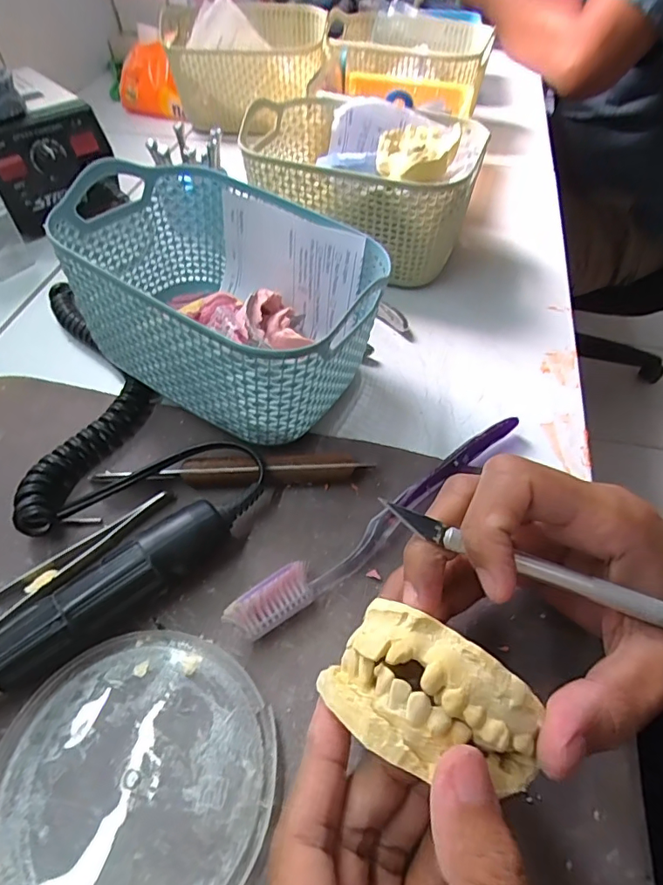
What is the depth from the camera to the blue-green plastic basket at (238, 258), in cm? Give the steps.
Opposite edges: (45, 221), (362, 362)
Actual span parallel to the image plane ≈ 20.3 cm
Span in the image = √((362 − 45)² + (362 − 221)²) = 347 px
Focal length ≈ 500 px
Depth = focal length × actual span ÷ span in the image = 500 × 20.3 ÷ 347 = 29.3 cm
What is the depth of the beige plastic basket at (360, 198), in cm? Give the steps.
Opposite edges: (237, 142), (488, 142)
Actual span parallel to the image plane ≈ 19.6 cm
Span in the image = 488 − 237 = 251 px
Depth = focal length × actual span ÷ span in the image = 500 × 19.6 ÷ 251 = 39.0 cm
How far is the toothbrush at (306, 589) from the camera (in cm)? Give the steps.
Opposite edges: (227, 623), (518, 422)
Actual span parallel to the image plane ≈ 17.8 cm
Span in the image = √((518 − 227)² + (623 − 422)²) = 354 px
Depth = focal length × actual span ÷ span in the image = 500 × 17.8 ÷ 354 = 25.1 cm
